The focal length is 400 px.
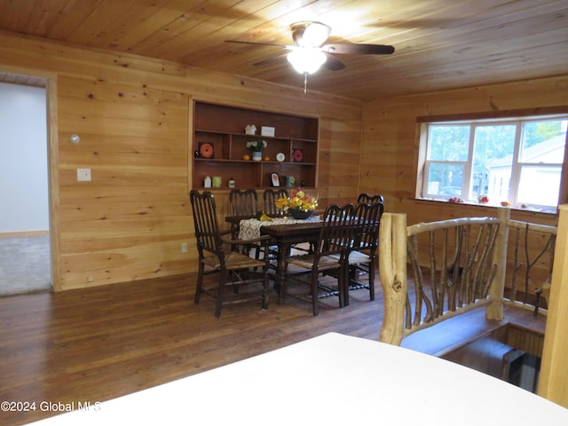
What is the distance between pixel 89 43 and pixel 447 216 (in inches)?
176

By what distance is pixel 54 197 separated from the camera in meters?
3.74

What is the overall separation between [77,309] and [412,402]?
11.0ft

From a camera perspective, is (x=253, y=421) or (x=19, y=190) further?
(x=19, y=190)

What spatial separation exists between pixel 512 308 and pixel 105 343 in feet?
11.4

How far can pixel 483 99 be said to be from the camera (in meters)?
4.70

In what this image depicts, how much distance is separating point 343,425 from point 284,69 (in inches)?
162

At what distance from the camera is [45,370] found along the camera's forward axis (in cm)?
241

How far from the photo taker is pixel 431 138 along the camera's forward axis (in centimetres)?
544

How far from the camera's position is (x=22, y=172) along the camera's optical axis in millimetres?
6355

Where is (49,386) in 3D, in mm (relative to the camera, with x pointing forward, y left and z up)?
(2252, 1337, -988)

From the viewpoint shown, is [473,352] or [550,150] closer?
[473,352]

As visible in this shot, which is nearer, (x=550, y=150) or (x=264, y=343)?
(x=264, y=343)

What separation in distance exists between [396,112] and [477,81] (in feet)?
4.22

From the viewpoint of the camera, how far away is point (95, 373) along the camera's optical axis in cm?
242

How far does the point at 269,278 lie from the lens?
379cm

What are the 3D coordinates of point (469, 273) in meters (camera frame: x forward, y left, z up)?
(3.03, -1.42, -0.47)

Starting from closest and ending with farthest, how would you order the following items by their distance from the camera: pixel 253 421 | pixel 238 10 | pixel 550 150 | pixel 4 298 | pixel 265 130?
pixel 253 421
pixel 238 10
pixel 4 298
pixel 550 150
pixel 265 130

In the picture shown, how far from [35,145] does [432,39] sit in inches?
243

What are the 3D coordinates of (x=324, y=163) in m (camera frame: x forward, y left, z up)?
(5.78, -0.59, 0.72)

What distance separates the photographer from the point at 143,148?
166 inches

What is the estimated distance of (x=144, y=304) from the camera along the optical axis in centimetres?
359

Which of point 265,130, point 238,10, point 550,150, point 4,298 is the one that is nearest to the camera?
point 238,10
